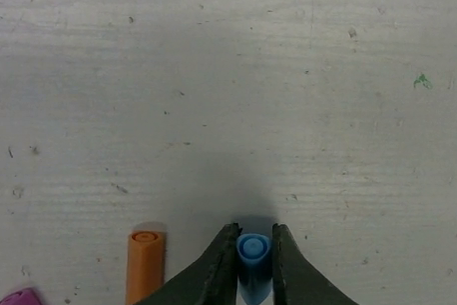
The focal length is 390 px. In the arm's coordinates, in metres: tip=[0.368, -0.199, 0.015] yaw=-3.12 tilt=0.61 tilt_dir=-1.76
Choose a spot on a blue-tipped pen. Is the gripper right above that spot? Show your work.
Blue-tipped pen: at (253, 246)
Spot straight below the gripper: (262, 233)
Offset right in the image ≈ -0.005 m
Offset up in the image ≈ 0.004 m
Image right, in the arm's axes = (cos(yaw), sin(yaw)) = (cos(-3.12), sin(-3.12)) = (-1.000, -0.022)
Image up, in the arm's axes = (-sin(yaw), cos(yaw)) = (0.022, -1.000)
Move = offset right × image right + offset up × image up = -0.005 × (-1.000, -0.022) + 0.004 × (0.022, -1.000) = (0.005, -0.004) m
Goal = tip + move = (0.368, -0.199) + (0.005, -0.004) = (0.373, -0.203) m
Distance to move = √(0.005² + (-0.004)²) = 0.006 m
Lined up (within 0.02 m)? 0.006 < 0.02, so yes
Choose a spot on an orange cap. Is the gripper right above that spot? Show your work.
Orange cap: at (145, 261)
Spot straight below the gripper: (262, 233)
Offset right in the image ≈ -0.043 m
Offset up in the image ≈ -0.007 m
Image right, in the arm's axes = (cos(yaw), sin(yaw)) = (cos(-3.12), sin(-3.12)) = (-1.000, -0.022)
Image up, in the arm's axes = (-sin(yaw), cos(yaw)) = (0.022, -1.000)
Move = offset right × image right + offset up × image up = -0.043 × (-1.000, -0.022) + (-0.007) × (0.022, -1.000) = (0.043, 0.008) m
Goal = tip + move = (0.368, -0.199) + (0.043, 0.008) = (0.411, -0.191) m
Distance to move = √(0.043² + 0.008²) = 0.044 m
Lined up (within 0.02 m)? 0.044 ≥ 0.02, so no
